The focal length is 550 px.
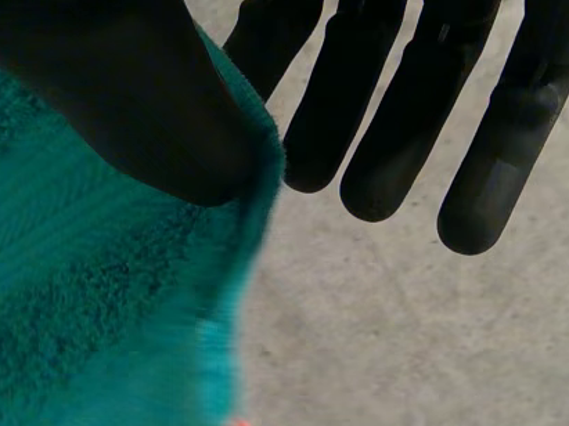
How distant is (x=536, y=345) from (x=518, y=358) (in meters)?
0.027

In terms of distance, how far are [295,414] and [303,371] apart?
0.060 m

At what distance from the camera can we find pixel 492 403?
0.649 meters

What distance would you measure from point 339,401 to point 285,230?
0.761ft

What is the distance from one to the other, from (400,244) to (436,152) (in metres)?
0.118

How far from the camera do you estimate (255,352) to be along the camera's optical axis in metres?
0.712

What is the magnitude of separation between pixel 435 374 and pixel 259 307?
0.236m

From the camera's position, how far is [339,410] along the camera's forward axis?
692 millimetres

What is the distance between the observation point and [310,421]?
70.1cm

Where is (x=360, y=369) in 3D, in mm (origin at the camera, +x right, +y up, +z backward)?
(97, -200, -683)

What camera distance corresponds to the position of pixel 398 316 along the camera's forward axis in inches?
26.35

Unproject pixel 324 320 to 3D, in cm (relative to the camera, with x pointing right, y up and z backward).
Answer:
(5.1, -13.7, -69.0)

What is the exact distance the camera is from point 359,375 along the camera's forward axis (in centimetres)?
68.4

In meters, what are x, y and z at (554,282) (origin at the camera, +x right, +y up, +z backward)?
(0.318, -0.082, -0.627)

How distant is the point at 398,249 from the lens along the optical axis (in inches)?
26.18

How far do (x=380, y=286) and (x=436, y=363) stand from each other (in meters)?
0.117

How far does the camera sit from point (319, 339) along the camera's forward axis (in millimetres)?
692

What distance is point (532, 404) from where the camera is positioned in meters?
0.639
